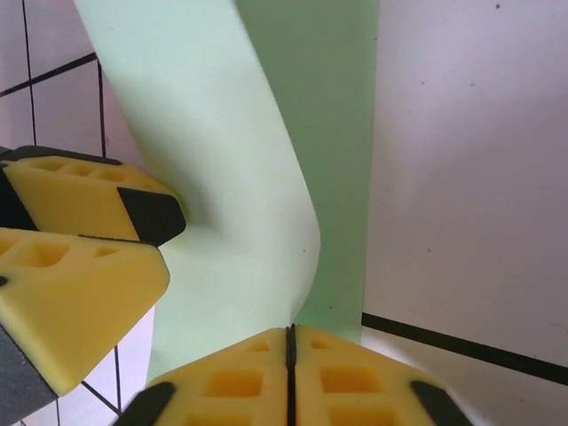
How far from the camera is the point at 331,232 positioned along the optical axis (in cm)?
10.4

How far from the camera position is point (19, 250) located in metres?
0.086

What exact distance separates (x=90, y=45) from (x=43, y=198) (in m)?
0.102

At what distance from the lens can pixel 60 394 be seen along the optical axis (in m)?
0.088

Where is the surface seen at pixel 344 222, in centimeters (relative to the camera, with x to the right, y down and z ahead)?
(1.8, 0.2, 10.1)

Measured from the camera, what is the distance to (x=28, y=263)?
8.8cm

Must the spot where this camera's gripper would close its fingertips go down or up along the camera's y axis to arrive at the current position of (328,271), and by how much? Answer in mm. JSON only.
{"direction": "up", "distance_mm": 18}

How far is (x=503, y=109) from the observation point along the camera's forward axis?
7.5 centimetres

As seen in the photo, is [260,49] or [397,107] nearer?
[397,107]

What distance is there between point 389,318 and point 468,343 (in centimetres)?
2.0

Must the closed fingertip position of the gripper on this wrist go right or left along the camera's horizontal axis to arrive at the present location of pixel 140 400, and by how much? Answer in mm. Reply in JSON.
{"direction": "left", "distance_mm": 26}

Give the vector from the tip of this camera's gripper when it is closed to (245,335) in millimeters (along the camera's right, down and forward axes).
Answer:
(-16, 9, 36)

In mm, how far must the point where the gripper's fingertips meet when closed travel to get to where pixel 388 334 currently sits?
27

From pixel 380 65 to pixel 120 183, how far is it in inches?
3.80

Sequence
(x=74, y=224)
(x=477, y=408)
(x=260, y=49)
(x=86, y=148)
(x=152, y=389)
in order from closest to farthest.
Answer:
(x=152, y=389)
(x=477, y=408)
(x=260, y=49)
(x=74, y=224)
(x=86, y=148)

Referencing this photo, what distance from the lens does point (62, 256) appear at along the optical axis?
0.303 feet

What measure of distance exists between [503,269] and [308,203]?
5.2 centimetres

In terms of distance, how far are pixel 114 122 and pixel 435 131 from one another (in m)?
0.154

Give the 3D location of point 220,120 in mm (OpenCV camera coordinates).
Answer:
(-22, -33, 120)

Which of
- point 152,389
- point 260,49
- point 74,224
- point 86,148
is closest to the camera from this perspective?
point 152,389

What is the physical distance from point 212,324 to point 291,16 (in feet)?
0.372

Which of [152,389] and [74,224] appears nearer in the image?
[152,389]

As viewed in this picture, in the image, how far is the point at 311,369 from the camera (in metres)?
0.068

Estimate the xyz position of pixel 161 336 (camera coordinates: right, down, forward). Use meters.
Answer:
(-0.059, 0.058, 0.167)

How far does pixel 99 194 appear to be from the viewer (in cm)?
12.5

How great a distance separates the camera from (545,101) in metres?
0.070
